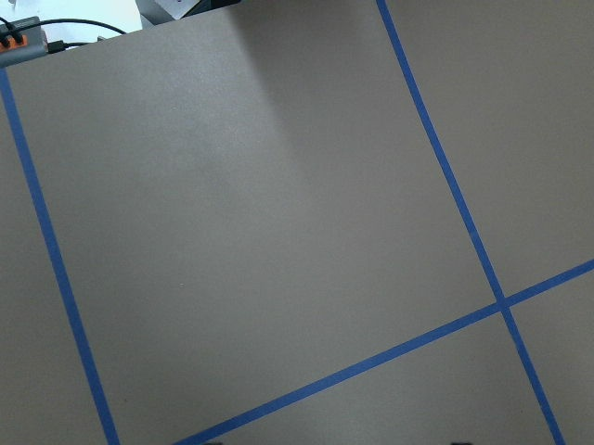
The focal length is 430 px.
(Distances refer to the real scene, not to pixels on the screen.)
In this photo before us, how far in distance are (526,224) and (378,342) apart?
0.685ft

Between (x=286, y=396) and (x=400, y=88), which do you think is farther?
(x=400, y=88)

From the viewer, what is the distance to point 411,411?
0.422 m

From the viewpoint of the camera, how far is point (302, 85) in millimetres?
456

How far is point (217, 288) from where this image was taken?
1.363ft

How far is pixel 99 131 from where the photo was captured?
0.423 m

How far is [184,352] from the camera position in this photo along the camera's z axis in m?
0.403

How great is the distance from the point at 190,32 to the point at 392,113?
0.230m

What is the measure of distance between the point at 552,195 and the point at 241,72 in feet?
1.198

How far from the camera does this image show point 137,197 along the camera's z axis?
418 mm

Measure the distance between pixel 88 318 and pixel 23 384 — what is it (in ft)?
0.255

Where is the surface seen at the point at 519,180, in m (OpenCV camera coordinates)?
(0.245, -0.045, 0.471)

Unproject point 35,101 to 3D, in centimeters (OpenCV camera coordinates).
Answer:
(-25.7, -11.8, 41.9)

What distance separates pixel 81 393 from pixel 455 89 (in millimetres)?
488

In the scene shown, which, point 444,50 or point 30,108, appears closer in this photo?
point 30,108

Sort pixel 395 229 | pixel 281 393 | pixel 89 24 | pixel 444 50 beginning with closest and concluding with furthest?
pixel 281 393, pixel 395 229, pixel 444 50, pixel 89 24

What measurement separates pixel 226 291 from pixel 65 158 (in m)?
0.203

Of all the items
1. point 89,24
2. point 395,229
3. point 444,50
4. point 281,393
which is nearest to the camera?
point 281,393

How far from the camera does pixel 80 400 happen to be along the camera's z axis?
386mm

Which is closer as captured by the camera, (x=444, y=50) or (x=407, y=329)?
(x=407, y=329)

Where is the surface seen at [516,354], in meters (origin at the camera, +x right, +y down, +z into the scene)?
(0.227, 0.139, 0.443)

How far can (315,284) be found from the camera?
1.403 ft

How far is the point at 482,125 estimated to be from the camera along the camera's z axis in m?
0.475
